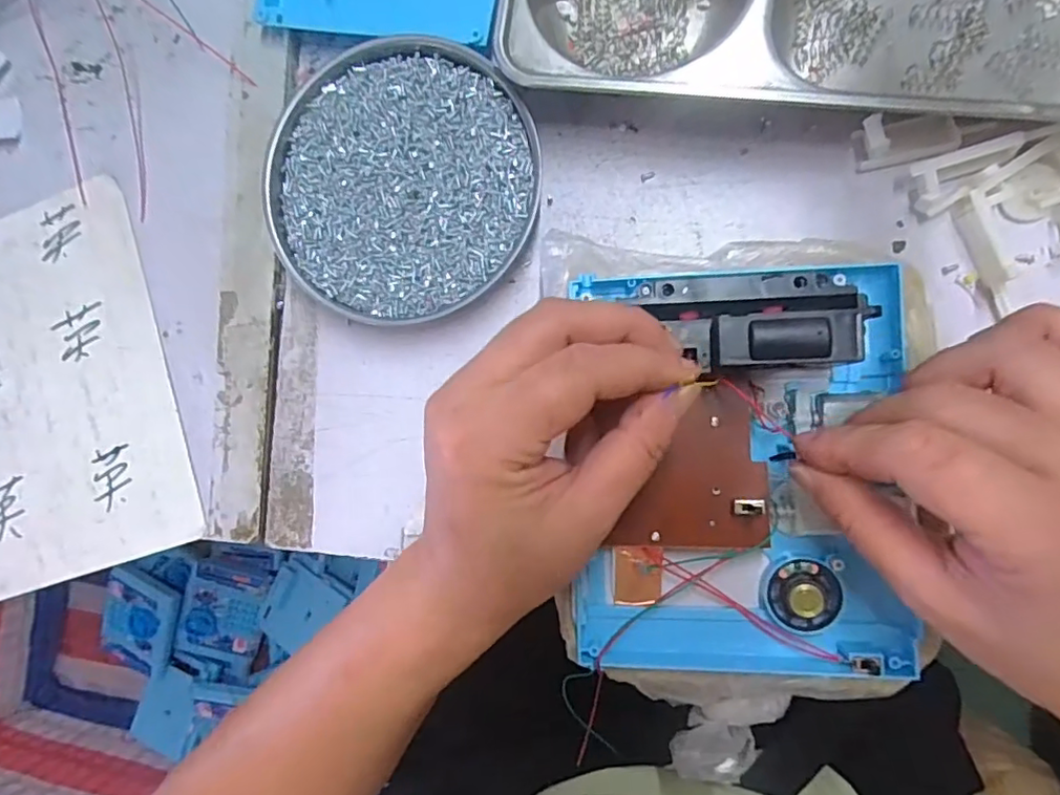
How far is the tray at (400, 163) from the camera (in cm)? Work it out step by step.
Endpoints: (400, 35), (400, 326)
Real size ~ 14.5 cm
Size in the image = 326 - 35 = 291 px
Focal length ~ 610 px
Distance from the camera = focal length * real size / size in the image = 610 * 14.5 / 291 = 30.4 cm
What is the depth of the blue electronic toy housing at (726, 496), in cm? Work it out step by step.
Endpoints: (752, 269), (752, 673)
Real size ~ 16.0 cm
Size in the image = 673 - 269 = 404 px
Distance from the camera = focal length * real size / size in the image = 610 * 16.0 / 404 = 24.2 cm
